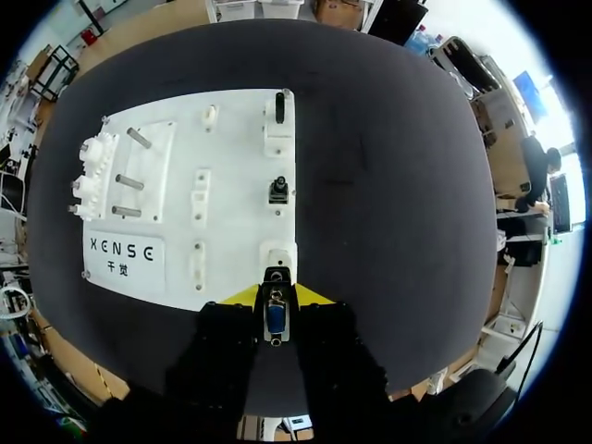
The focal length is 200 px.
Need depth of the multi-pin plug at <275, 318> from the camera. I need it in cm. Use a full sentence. From the lens, the multi-pin plug at <275, 318> is about 9 centimeters away.
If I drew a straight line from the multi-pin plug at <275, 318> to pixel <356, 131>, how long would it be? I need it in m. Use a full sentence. Measured in 3D, the distance from the multi-pin plug at <275, 318> to pixel <356, 131> is 0.22 meters.
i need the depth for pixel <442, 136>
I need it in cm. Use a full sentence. The camera is separated from pixel <442, 136> by 23 centimeters.
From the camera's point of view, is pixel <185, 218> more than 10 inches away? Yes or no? no
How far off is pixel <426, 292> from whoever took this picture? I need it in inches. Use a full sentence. From the lens, pixel <426, 292> is about 8 inches away.
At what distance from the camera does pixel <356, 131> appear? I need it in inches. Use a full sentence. The camera sees pixel <356, 131> at a depth of 8 inches.
